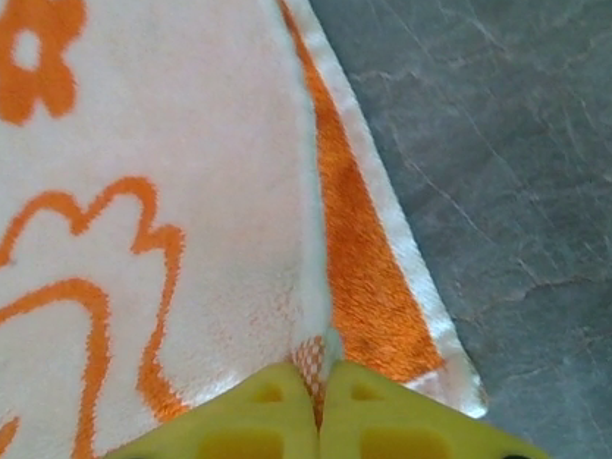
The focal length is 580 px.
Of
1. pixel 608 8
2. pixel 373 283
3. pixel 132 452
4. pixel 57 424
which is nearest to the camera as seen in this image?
pixel 132 452

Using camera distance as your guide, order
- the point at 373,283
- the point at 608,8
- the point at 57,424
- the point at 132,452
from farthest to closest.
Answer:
the point at 57,424 > the point at 373,283 > the point at 608,8 > the point at 132,452

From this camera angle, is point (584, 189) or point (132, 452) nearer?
point (132, 452)

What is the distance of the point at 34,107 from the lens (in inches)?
7.52

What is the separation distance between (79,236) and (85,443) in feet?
0.21

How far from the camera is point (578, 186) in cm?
14.3

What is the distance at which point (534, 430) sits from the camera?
15.5 centimetres

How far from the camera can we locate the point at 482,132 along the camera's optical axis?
0.493ft

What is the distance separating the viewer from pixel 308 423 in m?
0.07

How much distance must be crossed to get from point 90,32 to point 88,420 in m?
0.12

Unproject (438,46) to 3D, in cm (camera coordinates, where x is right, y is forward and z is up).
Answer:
(3.6, 15.1, 5.0)

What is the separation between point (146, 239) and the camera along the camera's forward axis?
0.583 ft

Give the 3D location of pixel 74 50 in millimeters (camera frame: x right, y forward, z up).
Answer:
(-75, 182, 58)

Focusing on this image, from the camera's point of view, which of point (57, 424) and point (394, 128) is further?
point (57, 424)

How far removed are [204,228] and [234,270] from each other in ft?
0.05

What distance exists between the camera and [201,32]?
0.17 metres

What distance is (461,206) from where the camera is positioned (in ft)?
0.51

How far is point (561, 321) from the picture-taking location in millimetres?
149

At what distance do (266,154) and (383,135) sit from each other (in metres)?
0.03

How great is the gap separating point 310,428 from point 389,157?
0.330 ft

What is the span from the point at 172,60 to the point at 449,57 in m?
0.08

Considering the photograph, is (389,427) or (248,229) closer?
(389,427)

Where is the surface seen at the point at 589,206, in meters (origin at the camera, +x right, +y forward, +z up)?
(0.072, 0.143, 0.006)
